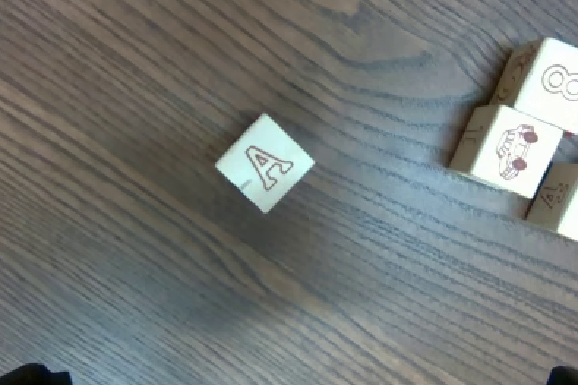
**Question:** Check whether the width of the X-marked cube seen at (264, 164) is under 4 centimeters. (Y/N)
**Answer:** Y

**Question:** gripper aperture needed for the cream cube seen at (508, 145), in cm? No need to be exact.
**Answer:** 4 centimeters

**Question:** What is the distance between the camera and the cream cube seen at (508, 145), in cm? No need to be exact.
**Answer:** 19 centimeters

